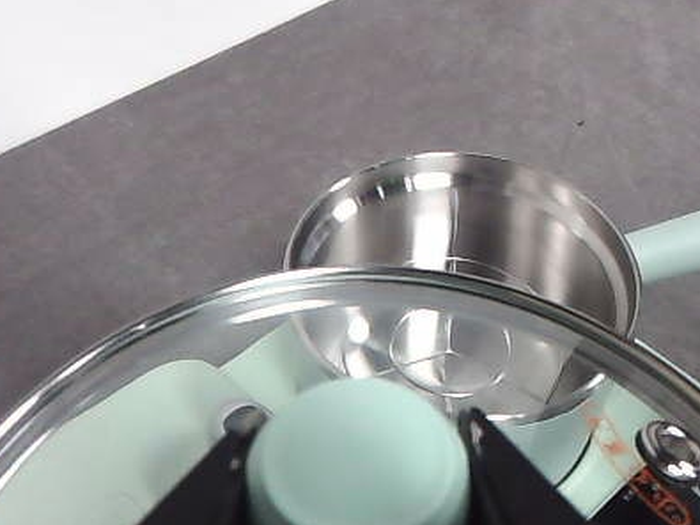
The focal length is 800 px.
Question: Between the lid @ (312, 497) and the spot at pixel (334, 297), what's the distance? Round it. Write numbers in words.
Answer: three inches

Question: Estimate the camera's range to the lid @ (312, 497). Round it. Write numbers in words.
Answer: four inches

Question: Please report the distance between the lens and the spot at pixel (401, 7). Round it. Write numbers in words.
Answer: thirty inches

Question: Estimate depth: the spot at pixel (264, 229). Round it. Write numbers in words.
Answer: twenty-three inches

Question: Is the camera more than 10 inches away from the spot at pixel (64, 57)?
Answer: yes

